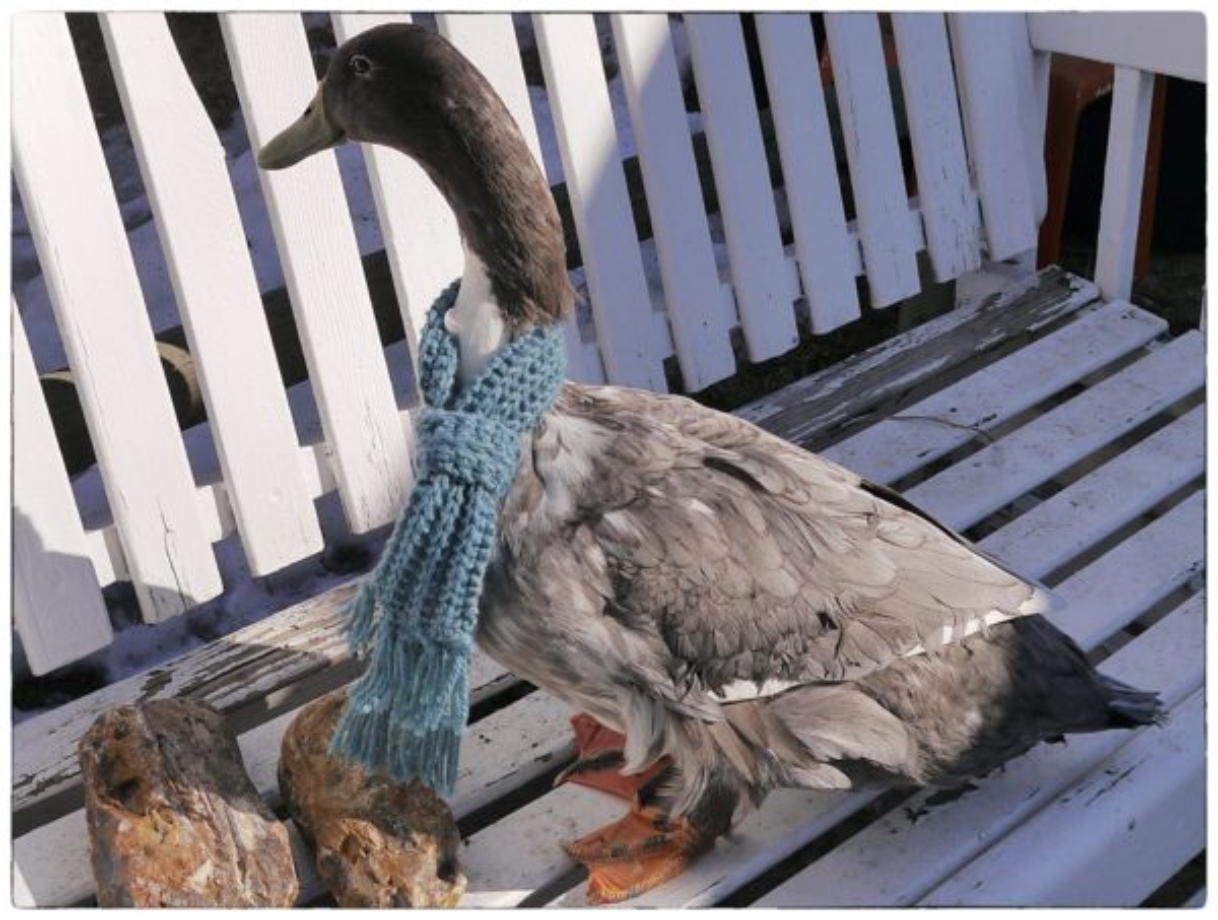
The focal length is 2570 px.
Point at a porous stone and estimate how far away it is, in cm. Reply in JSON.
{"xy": [179, 813], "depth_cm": 133.2}
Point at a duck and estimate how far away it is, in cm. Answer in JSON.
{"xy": [703, 543], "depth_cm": 127.4}
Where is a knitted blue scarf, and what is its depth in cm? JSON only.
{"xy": [441, 555], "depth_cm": 126.2}
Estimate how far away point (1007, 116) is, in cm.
180.6
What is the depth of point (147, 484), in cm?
153.0
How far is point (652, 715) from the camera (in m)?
1.305
